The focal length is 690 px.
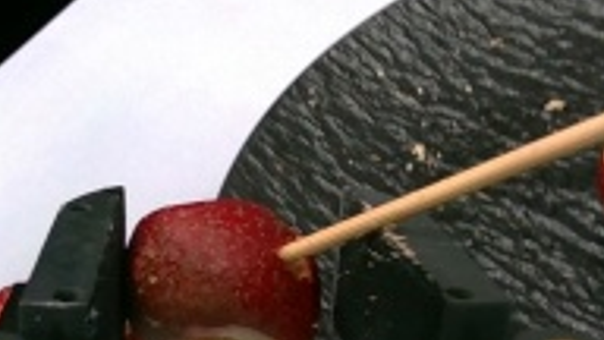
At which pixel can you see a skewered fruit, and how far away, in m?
(218,288), 0.092 m

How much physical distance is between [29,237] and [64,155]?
0.055m

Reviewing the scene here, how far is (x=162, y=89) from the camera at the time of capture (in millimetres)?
345

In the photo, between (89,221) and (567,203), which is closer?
(89,221)

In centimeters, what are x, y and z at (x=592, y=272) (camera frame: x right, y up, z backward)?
(6.6, -2.4, -17.0)

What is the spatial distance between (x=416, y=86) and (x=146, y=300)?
0.161 meters

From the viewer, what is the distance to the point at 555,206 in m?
0.187

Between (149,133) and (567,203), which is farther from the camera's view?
(149,133)

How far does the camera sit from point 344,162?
22.6cm

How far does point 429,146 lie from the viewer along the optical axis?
8.63 inches

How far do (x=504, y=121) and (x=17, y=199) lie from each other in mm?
237

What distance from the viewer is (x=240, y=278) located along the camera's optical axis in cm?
9.3

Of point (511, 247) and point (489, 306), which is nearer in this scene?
point (489, 306)

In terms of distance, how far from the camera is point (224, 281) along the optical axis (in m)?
0.092

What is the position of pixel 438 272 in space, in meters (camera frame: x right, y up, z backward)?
(0.016, -0.012, -0.083)

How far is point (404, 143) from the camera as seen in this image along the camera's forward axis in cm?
22.4

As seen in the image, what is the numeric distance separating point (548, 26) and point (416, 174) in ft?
0.208

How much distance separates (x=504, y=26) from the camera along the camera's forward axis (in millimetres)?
237
